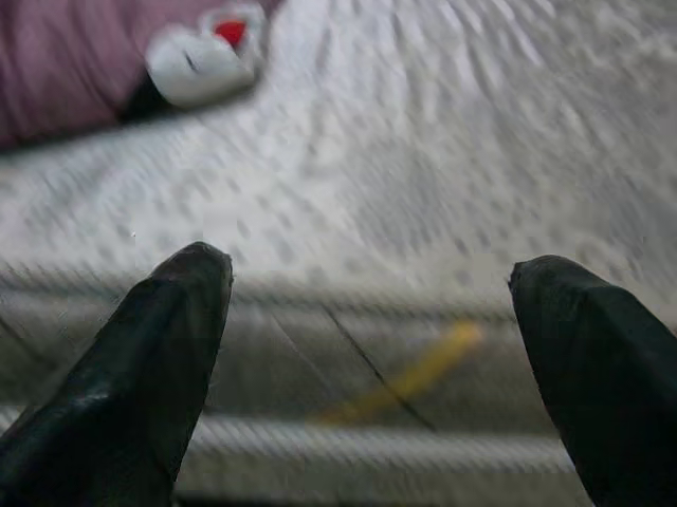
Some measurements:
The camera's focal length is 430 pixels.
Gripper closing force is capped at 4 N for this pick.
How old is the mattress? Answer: I can't tell its age from the photo.
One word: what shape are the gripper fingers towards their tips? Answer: Tapered
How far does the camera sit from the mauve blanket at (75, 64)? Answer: 9.2 inches
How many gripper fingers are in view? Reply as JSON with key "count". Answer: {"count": 2}
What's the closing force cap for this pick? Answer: The closing force is capped at 4 N.
